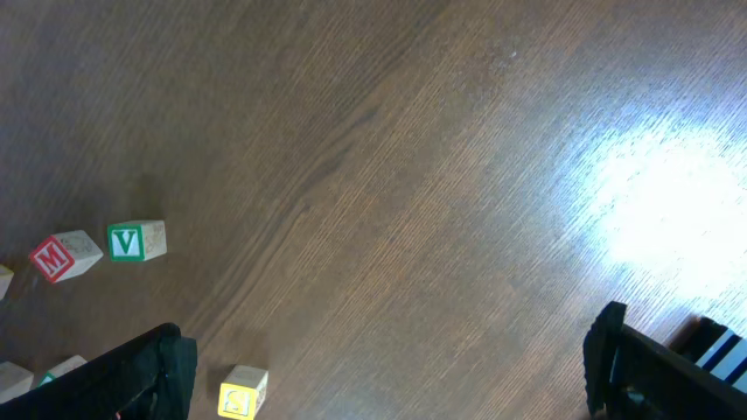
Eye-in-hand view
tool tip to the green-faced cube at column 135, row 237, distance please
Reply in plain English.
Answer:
Looks like 28.2 cm.
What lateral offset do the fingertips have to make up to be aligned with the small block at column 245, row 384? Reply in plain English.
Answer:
Something like 10.5 cm left.
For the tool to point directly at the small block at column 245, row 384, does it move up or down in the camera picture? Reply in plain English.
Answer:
Head down to aim at the small block at column 245, row 384.
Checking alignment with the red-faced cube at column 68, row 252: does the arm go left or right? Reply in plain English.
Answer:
Pretty sure it's left.
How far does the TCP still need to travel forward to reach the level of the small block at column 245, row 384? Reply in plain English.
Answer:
Roughly 15.4 cm ahead of the tips.
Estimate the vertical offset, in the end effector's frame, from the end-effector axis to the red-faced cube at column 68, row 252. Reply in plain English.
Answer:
For the arm to point straight at the red-faced cube at column 68, row 252, its up/down shift in the end effector's frame is 9.1 cm down.
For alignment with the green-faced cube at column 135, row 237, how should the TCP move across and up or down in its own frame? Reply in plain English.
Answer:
To center the green-faced cube at column 135, row 237 on the tool axis, the gripper moves 19.0 cm left and 7.6 cm down.
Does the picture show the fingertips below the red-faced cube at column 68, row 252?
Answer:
Yes.
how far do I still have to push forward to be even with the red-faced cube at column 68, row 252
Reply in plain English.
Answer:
Still 19.4 cm.
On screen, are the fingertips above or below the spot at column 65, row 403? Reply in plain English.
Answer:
The fingertips appear above the spot at column 65, row 403 in the picture.
